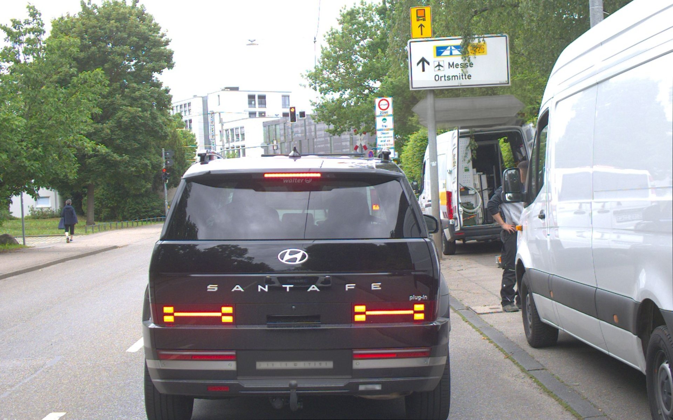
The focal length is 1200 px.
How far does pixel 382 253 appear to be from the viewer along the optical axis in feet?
21.9

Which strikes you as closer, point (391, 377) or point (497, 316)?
point (391, 377)

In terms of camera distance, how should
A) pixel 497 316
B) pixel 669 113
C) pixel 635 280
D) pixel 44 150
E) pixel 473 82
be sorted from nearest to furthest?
pixel 669 113, pixel 635 280, pixel 497 316, pixel 473 82, pixel 44 150

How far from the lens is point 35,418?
26.2 feet

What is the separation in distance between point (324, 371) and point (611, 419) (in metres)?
2.11

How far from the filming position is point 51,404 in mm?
8582

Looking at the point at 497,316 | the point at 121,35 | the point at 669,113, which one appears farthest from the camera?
the point at 121,35

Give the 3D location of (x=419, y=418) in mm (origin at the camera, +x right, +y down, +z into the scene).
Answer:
(529, 1318, 7465)

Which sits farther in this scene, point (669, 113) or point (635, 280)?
point (635, 280)

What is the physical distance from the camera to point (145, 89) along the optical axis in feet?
195

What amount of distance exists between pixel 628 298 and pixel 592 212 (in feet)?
3.08

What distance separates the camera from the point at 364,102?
6269 cm

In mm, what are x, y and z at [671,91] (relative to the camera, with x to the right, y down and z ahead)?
(1792, -602, 6386)

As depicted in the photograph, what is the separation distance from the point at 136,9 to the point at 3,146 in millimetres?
27389

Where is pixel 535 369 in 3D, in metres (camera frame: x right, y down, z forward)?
(1.67, 1.35, 9.97)

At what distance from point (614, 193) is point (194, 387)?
9.58ft

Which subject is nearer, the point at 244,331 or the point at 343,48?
the point at 244,331

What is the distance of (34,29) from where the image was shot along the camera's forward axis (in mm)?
35852

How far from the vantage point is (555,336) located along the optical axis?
1052cm

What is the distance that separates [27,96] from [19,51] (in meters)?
4.48

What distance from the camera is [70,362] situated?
34.7ft

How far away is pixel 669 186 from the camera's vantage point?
6.47m

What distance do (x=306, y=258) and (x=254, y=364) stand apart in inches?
25.5
